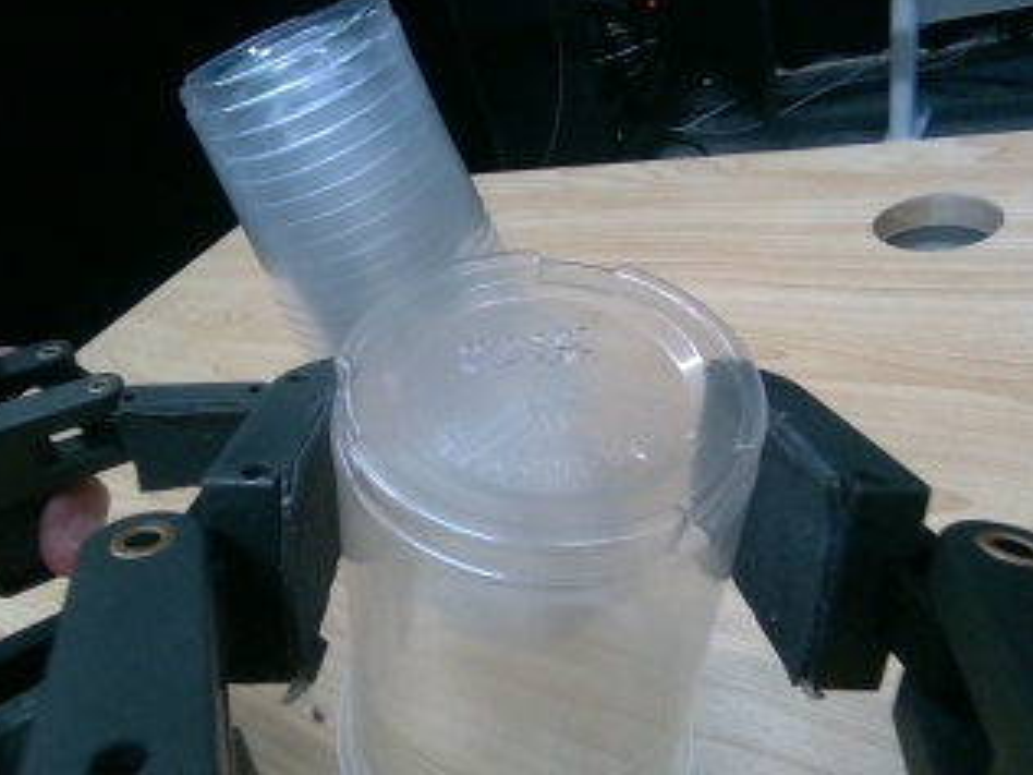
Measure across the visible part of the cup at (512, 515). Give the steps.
True size ≈ 4.5 cm
Edges: (341, 515), (743, 515)
Apparent size = 743 - 341 = 402 px
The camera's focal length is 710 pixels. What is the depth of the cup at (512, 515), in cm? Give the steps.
Distance = focal length * true size / apparent size = 710 * 4.5 / 402 = 7.9 cm
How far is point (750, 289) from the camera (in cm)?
33.3
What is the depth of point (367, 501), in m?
0.077
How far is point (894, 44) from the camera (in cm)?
139.0
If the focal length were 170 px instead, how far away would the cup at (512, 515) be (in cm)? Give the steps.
Distance = focal length * true size / apparent size = 170 * 4.5 / 402 = 1.9 cm
